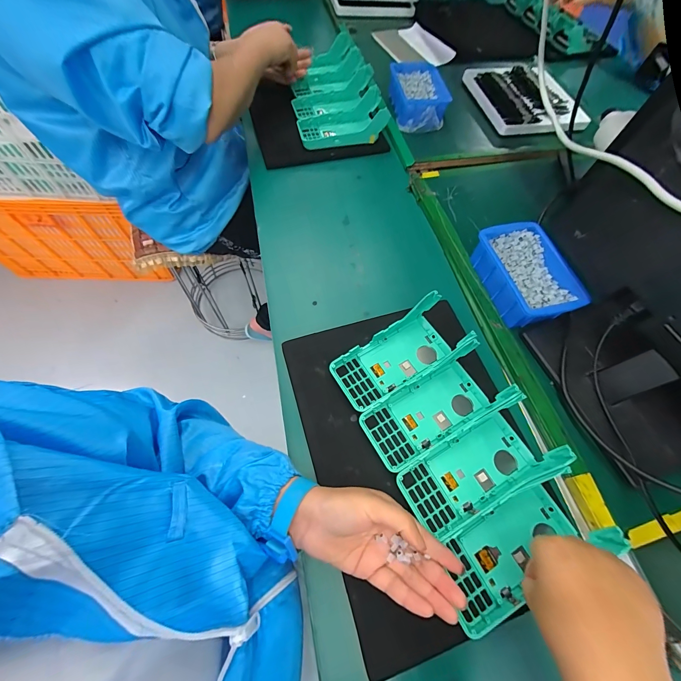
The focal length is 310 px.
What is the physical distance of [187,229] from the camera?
26.64 inches

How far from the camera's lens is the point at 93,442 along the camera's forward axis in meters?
0.224

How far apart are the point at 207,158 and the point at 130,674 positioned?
27.39 inches

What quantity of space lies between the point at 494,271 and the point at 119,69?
1.898 feet

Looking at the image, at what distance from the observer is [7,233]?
1084 mm

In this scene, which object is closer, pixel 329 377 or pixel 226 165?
pixel 329 377

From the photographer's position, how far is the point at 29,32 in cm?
38.0

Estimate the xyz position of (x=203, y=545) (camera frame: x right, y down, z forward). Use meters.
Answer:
(-0.109, 0.164, 0.247)

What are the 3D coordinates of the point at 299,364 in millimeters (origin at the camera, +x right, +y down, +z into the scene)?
(-54, 31, 403)

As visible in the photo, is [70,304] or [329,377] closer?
[329,377]

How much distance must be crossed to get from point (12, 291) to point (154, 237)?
3.506 feet

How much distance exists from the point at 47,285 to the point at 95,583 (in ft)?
5.246

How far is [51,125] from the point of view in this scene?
49.0cm

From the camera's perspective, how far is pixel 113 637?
177 millimetres

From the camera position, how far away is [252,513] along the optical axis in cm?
29.7

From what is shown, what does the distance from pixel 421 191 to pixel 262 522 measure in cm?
55.5

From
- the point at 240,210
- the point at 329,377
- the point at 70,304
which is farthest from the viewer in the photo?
the point at 70,304

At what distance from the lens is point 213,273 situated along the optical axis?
1.298 meters

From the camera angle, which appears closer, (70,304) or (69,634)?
(69,634)

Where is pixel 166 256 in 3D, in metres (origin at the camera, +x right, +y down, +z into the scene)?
(-0.434, -0.210, 0.768)

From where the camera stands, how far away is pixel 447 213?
1.740 feet

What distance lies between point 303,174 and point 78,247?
1.056 meters

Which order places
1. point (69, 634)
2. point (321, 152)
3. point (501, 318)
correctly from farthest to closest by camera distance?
1. point (321, 152)
2. point (501, 318)
3. point (69, 634)
